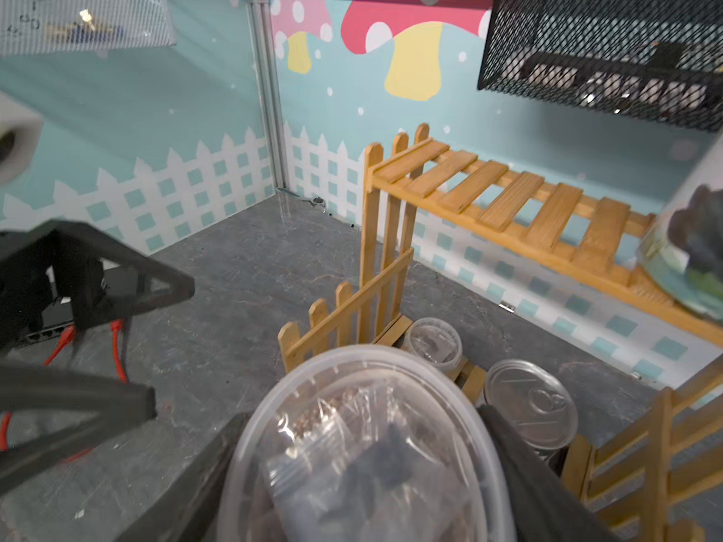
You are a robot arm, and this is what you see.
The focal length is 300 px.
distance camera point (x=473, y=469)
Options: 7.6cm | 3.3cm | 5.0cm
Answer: 7.6cm
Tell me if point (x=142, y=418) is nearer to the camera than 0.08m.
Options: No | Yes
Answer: No
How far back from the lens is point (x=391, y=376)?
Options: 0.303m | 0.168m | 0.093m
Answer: 0.093m
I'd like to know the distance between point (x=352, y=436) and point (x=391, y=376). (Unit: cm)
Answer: 1.9cm
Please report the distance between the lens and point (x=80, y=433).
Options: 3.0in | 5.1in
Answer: 5.1in
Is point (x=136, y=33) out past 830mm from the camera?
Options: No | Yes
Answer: No
